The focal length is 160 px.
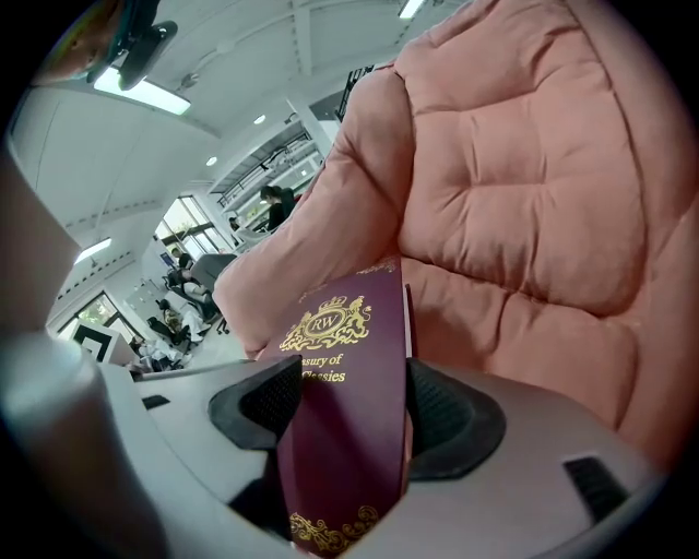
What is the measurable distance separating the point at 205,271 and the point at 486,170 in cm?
152.6

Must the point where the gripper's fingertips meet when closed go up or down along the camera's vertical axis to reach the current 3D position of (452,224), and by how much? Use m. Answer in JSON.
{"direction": "up", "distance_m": 0.136}

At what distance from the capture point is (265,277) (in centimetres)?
26.7

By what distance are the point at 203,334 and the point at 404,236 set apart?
4.310 metres

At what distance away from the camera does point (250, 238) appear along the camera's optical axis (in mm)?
1089

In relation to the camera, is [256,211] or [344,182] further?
[256,211]

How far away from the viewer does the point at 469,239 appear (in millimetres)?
201

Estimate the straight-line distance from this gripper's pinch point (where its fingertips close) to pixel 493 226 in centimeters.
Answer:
23.7

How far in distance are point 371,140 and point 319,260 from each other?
0.856 ft

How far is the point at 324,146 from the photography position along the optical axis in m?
2.292

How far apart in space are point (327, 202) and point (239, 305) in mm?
253

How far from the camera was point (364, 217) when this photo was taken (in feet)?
0.972

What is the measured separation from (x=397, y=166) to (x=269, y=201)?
1.878 metres

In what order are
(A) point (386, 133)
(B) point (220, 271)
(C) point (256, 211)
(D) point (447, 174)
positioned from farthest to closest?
(C) point (256, 211) → (B) point (220, 271) → (A) point (386, 133) → (D) point (447, 174)

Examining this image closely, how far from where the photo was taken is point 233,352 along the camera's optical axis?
1572 mm

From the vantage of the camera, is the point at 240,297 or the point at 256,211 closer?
the point at 240,297

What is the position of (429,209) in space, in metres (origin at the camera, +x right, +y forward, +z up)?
(0.131, 0.247, 0.116)

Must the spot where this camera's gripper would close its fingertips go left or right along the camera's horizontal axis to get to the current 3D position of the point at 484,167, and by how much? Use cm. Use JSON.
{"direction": "right", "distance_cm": 19.2}

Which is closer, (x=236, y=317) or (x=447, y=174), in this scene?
(x=447, y=174)

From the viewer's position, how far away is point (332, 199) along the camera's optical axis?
0.296m

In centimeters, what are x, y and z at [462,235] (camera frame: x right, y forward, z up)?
(16.3, 21.0, 6.3)

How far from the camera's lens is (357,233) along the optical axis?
0.293 metres

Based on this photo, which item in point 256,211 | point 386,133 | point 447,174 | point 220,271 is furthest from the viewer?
point 256,211

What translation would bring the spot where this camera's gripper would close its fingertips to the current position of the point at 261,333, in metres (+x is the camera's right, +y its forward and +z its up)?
(-0.158, 0.167, -0.048)

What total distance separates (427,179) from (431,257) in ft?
0.440

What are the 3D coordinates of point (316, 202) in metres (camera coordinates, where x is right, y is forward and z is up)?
(-0.070, 0.307, 0.152)

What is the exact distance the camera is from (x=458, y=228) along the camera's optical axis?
21.5 cm
